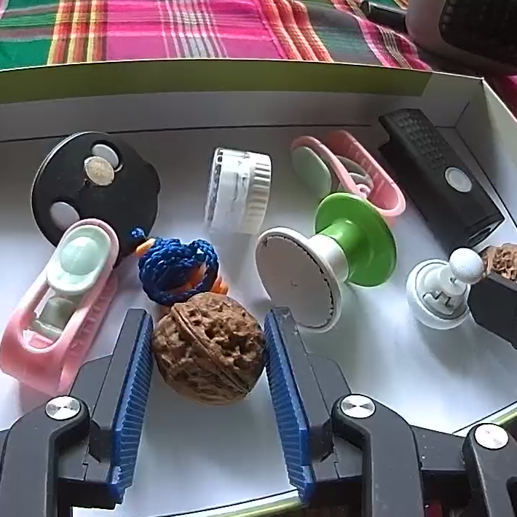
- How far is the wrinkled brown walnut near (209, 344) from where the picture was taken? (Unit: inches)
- ~4.2in.
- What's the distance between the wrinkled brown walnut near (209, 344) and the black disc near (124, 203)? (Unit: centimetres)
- ~5.4cm.
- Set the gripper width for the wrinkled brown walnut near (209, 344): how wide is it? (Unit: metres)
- ~0.029m.
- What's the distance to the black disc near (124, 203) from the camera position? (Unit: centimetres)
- ~13.8cm.
